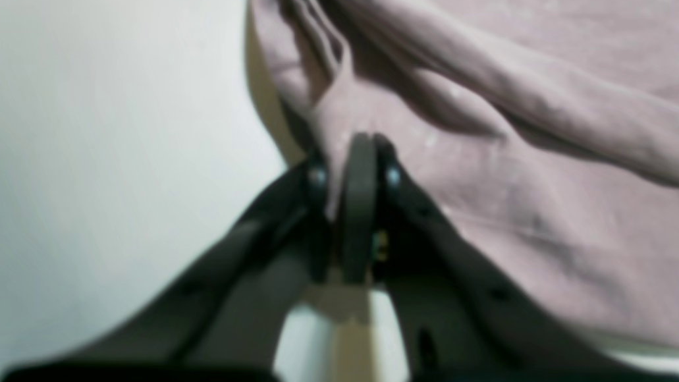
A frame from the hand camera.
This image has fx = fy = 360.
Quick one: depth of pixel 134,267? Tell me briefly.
The estimated depth of pixel 134,267 from the camera is 0.11 meters.

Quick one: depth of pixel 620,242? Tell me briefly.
The estimated depth of pixel 620,242 from the camera is 0.13 meters.

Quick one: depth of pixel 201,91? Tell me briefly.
The estimated depth of pixel 201,91 from the camera is 0.12 meters.

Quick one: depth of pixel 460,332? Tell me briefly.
The estimated depth of pixel 460,332 from the camera is 0.06 meters.

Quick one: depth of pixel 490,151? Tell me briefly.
The estimated depth of pixel 490,151 from the camera is 0.12 meters.

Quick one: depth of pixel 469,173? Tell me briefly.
The estimated depth of pixel 469,173 from the camera is 0.12 meters.

